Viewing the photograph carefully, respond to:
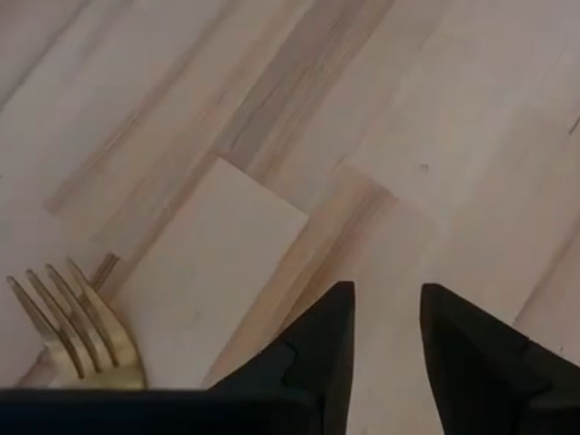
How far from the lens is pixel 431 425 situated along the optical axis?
0.555 feet

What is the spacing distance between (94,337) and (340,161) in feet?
0.361

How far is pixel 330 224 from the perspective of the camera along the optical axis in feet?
0.574

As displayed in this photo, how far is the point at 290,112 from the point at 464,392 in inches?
5.11

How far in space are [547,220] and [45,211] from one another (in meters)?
0.193

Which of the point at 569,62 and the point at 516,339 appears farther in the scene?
the point at 569,62

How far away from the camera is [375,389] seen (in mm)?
170

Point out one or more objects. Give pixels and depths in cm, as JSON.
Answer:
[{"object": "gold fork", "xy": [76, 327], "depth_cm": 17.1}]

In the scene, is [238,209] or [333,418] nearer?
[333,418]

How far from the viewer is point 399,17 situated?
18.2 cm

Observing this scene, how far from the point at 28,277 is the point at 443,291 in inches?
5.78

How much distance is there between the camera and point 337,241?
0.174m

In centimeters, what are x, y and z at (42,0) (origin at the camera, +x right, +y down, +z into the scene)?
(-8.9, -7.9, 18.1)

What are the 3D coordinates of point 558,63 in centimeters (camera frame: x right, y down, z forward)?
(11.5, -6.6, 18.1)

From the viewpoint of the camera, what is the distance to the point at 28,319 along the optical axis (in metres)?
0.171

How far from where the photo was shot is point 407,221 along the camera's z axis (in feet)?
0.575

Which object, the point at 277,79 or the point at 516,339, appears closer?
the point at 516,339

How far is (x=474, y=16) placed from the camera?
0.599 feet
